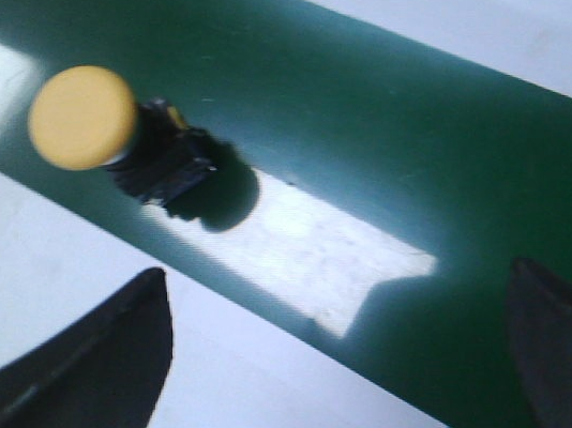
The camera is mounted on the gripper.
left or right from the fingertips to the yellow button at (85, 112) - Left.
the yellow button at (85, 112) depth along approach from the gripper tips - 3 inches.
